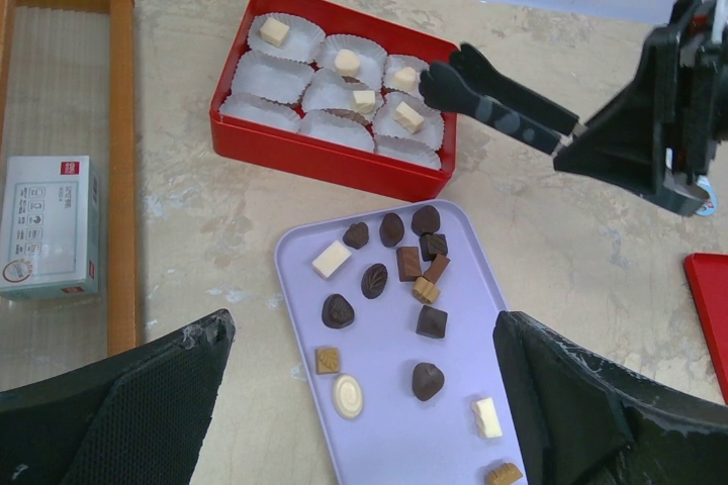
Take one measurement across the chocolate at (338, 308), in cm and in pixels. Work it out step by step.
Actual span ≈ 3.2 cm
Edges: (338, 294), (338, 328)
Span in the image = 328 - 294 = 34 px
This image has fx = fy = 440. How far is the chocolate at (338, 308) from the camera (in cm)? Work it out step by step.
Depth = focal length × actual span / span in the image = 440 × 3.2 / 34 = 41.4 cm
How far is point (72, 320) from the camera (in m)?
0.35
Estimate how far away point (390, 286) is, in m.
0.44
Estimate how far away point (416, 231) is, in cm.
47.1
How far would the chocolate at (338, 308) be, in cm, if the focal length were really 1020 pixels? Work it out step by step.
Depth = focal length × actual span / span in the image = 1020 × 3.2 / 34 = 96.0 cm
